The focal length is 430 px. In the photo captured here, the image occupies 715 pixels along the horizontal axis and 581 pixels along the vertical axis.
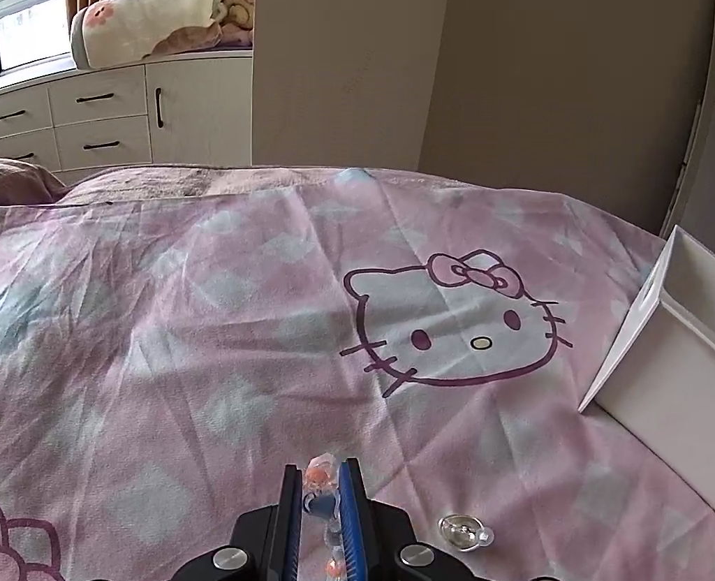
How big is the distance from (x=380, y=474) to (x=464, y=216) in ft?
0.890

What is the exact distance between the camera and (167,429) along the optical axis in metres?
0.203

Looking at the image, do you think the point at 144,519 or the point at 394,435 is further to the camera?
the point at 394,435

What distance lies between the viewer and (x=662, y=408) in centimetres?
22.0

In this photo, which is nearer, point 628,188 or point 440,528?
point 440,528

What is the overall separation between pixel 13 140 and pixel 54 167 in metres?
0.209

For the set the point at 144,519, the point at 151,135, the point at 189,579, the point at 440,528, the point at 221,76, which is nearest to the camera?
the point at 189,579

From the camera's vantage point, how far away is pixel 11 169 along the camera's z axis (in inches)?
14.69

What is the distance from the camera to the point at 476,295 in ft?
1.011

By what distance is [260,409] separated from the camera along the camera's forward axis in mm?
222

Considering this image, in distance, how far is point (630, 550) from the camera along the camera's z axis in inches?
6.96

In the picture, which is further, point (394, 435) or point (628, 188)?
point (628, 188)

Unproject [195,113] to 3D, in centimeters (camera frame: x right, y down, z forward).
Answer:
(-45.9, -54.9, 114.4)

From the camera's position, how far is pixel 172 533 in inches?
6.36

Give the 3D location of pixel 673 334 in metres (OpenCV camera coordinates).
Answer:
(0.185, 0.015, 0.200)

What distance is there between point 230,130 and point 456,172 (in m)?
0.657

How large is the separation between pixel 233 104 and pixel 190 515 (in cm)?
119.6

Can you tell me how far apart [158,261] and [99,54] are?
1113 mm

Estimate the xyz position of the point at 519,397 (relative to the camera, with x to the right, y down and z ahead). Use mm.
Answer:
(102, 63, 247)

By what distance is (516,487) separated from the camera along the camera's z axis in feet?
0.677

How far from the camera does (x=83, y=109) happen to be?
3.533 ft

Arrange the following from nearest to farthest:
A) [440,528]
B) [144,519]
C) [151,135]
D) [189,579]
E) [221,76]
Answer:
[189,579]
[144,519]
[440,528]
[221,76]
[151,135]

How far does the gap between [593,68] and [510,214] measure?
840mm
